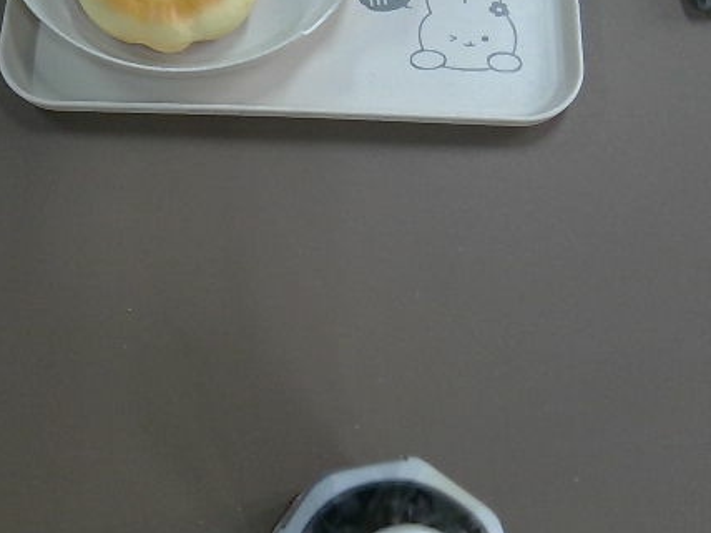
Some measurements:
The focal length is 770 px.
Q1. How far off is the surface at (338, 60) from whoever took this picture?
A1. Roughly 16 inches.

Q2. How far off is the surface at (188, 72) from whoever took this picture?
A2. Roughly 15 inches.

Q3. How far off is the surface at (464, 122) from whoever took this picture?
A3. Roughly 16 inches.

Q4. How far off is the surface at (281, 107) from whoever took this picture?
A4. Roughly 16 inches.

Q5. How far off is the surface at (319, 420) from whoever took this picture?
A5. Roughly 14 inches.

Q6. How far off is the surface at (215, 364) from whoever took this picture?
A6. Roughly 14 inches.

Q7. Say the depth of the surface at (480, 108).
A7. Roughly 16 inches.

